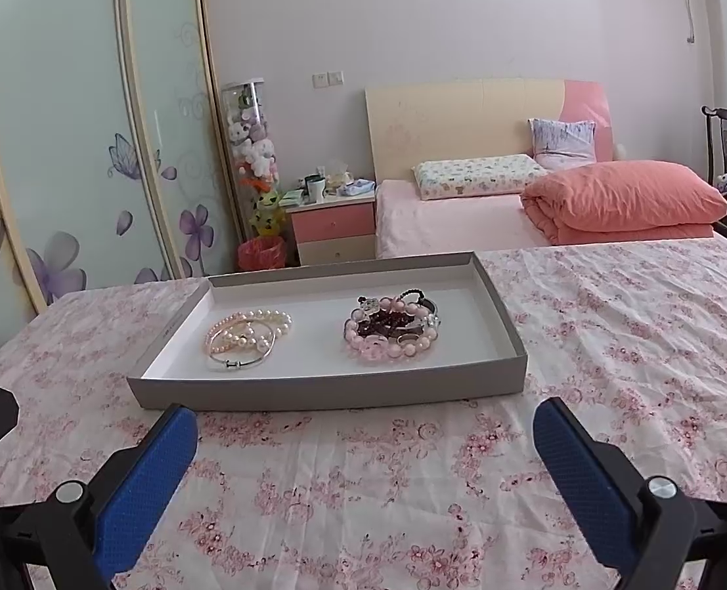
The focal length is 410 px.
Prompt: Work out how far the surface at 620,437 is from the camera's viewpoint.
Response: ~0.222 metres

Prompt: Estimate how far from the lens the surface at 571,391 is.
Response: ~0.274 metres

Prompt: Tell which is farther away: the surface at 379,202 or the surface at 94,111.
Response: The surface at 379,202

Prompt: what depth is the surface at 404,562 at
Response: ~0.180 metres

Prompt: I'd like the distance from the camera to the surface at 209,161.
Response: ~2.050 metres

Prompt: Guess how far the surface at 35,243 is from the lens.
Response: ~0.872 metres

